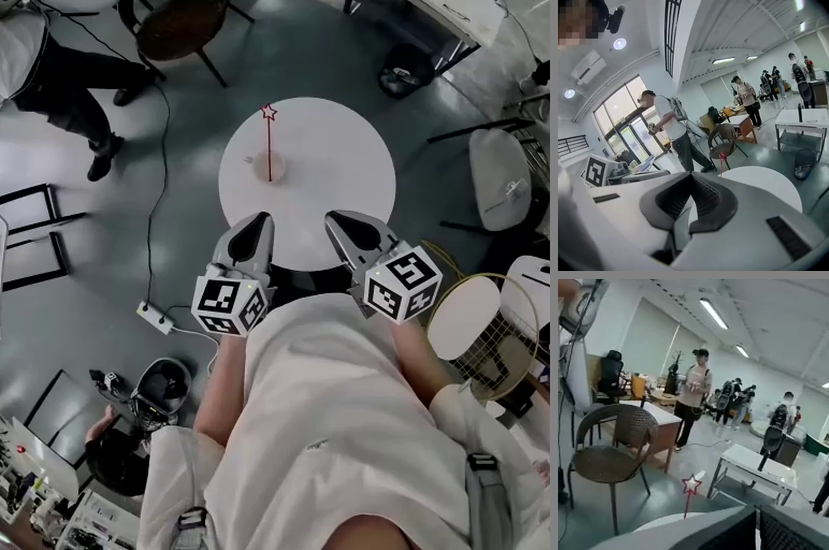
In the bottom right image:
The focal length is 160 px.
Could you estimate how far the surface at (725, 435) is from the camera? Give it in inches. 175.0 inches.
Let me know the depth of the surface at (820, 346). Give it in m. 2.318 meters.
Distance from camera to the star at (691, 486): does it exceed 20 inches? No.
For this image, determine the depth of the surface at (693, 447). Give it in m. 3.234 meters.
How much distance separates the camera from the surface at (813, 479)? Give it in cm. 286.7 centimeters.
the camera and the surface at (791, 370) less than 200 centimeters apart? No.
